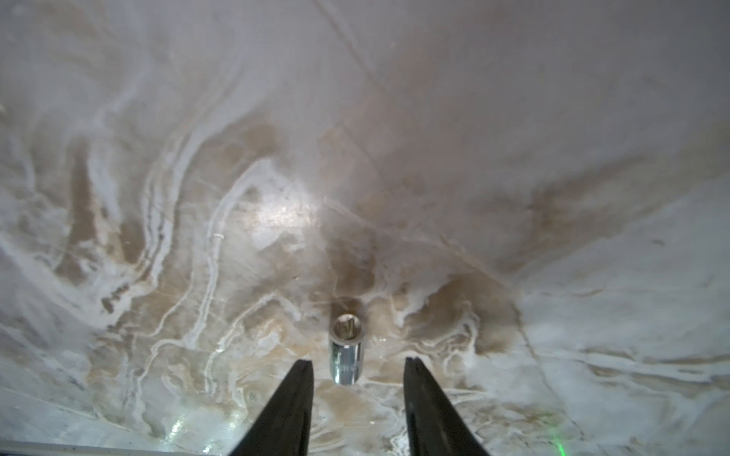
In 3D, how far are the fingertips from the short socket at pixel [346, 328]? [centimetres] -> roughly 1.6 centimetres
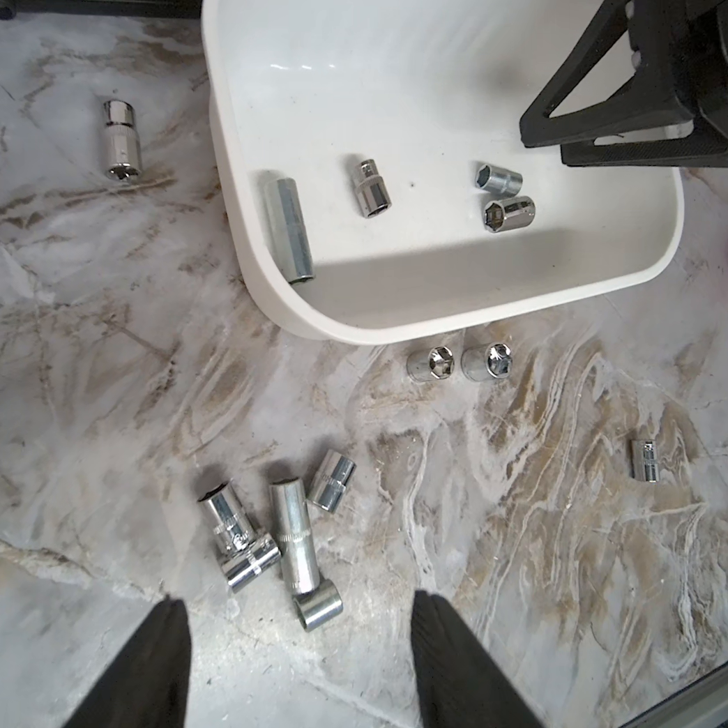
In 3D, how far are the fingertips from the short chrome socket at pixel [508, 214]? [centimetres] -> roughly 25.1 centimetres
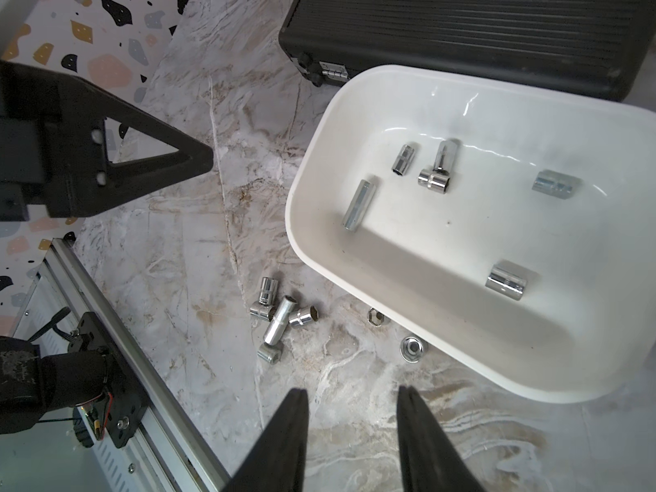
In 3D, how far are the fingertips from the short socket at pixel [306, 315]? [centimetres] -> roughly 18.2 centimetres
